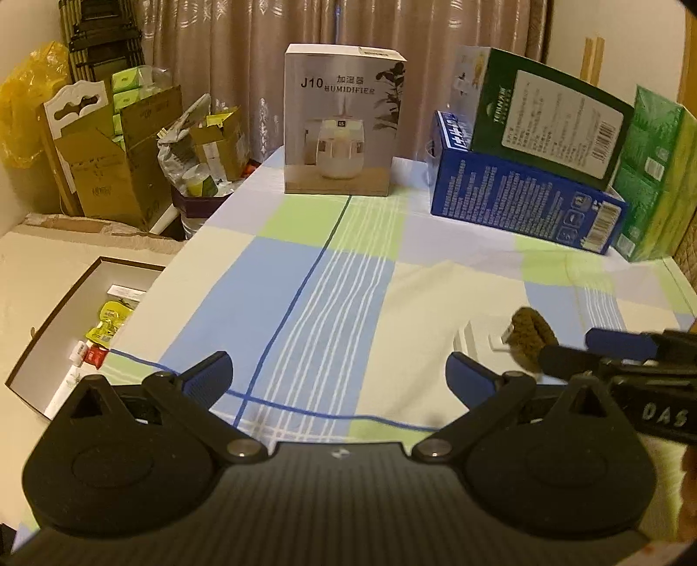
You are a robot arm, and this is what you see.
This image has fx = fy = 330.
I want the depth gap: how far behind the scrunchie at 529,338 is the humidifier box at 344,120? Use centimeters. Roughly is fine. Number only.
15
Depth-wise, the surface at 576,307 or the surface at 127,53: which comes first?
surface at 576,307
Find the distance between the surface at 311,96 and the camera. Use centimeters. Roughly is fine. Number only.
32
